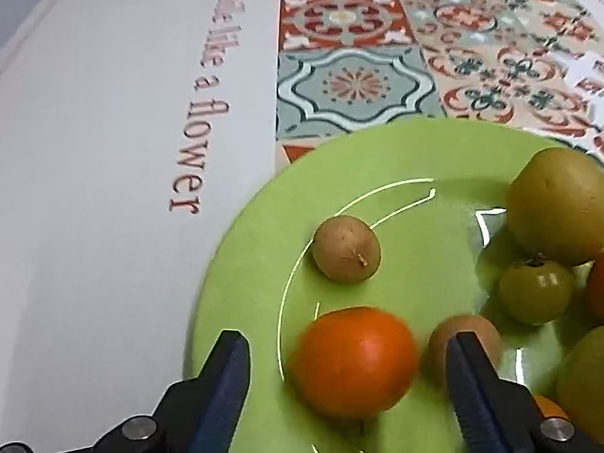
The orange at (354, 359) has a width of 4.1 cm.
Looking at the yellow-green fruit at (561, 198) and the orange at (354, 359), what sits nearer the lens is the orange.
